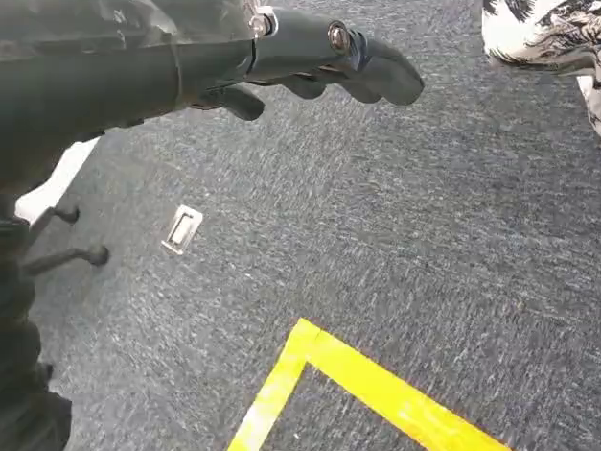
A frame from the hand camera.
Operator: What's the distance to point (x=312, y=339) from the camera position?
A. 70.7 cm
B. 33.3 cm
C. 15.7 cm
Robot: A. 70.7 cm
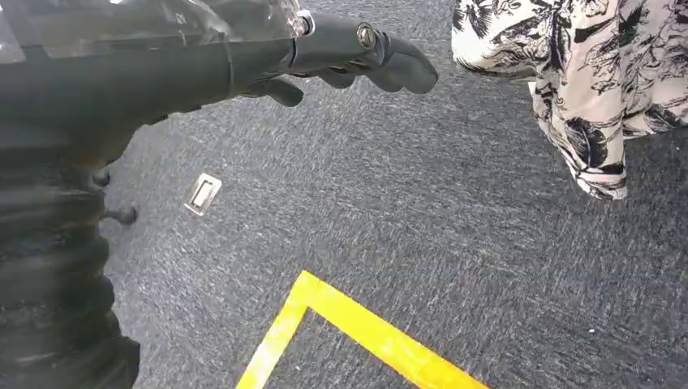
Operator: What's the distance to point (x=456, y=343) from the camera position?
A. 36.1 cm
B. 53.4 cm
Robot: B. 53.4 cm
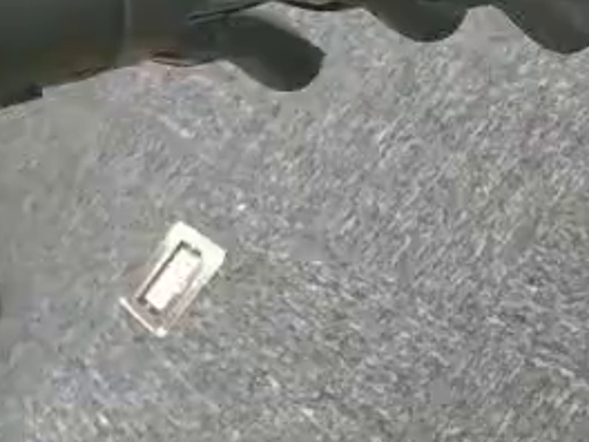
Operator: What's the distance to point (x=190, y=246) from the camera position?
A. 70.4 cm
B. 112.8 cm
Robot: B. 112.8 cm
